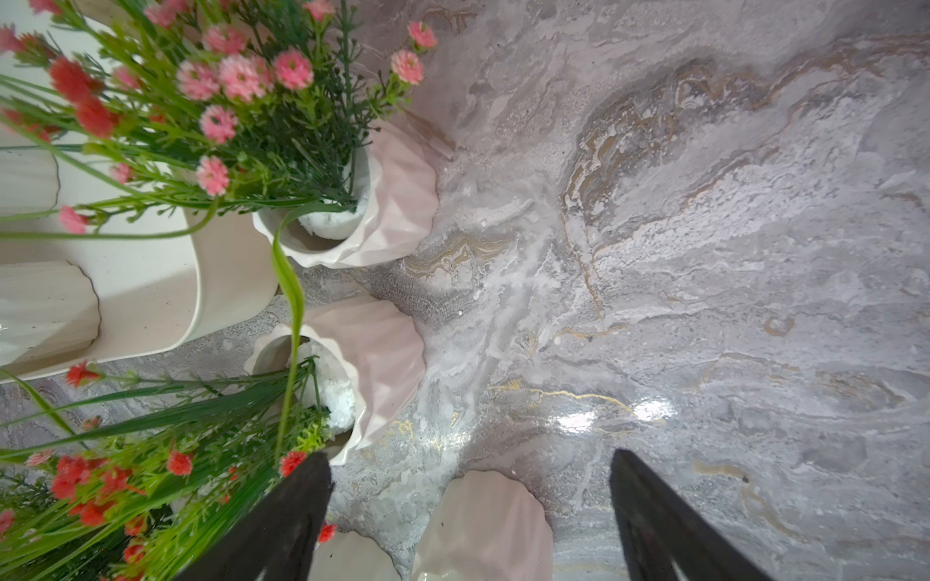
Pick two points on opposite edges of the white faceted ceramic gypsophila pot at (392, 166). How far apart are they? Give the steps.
Actual size: about 8.8 cm
Opposite edges: (326, 266), (422, 154)
Apparent size = sqrt((422 - 326)^2 + (266 - 154)^2) = 148 px
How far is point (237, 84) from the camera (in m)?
0.084
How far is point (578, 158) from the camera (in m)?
0.207
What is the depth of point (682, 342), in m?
0.205
